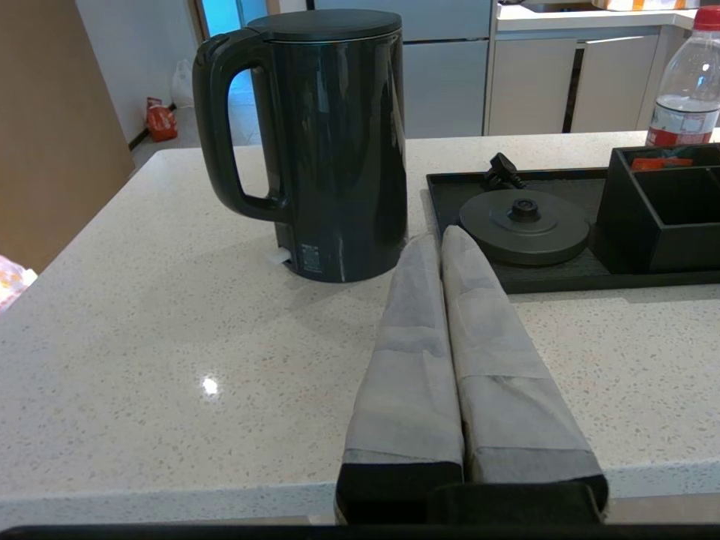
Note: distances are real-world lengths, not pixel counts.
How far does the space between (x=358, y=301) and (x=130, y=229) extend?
31.5 centimetres

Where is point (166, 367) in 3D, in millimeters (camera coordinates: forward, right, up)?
(409, -157, -80)

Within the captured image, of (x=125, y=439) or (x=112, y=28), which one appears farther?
(x=112, y=28)

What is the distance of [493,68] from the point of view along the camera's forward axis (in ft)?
6.07

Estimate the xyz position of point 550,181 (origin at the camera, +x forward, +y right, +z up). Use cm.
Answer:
(62.9, 25.3, 11.6)

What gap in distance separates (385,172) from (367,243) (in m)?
0.07

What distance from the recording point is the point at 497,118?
6.424 ft

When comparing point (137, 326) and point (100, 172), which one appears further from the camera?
point (100, 172)

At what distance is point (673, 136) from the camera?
1.670ft

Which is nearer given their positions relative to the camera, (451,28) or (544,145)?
(544,145)

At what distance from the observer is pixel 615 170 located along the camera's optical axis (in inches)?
19.41

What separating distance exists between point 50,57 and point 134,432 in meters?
2.49

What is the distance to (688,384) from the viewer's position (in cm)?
35.1

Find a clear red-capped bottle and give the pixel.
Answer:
(689, 79)

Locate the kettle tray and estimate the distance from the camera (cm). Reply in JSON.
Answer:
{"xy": [572, 278], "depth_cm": 44.4}

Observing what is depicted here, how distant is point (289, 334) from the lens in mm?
428

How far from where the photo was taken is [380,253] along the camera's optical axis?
48.0 cm

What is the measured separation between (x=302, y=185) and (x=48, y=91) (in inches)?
91.22

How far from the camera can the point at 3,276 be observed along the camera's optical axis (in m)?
1.76

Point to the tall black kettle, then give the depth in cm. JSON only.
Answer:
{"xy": [322, 143], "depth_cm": 41.0}
